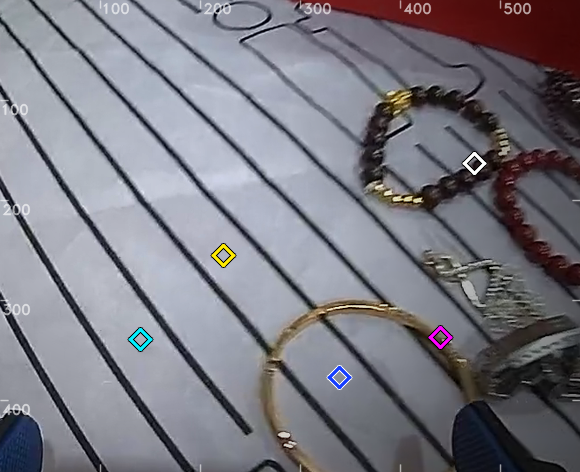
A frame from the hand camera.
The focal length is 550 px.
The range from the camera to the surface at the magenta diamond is 6.0 in.
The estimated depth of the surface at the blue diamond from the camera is 5.8 in.
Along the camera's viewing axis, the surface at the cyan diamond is 5.8 in out.
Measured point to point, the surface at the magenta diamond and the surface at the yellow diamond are 2.7 in apart.
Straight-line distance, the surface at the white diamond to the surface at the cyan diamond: 5.0 in.
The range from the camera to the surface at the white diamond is 7.3 in.
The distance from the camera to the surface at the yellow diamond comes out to 6.5 in.
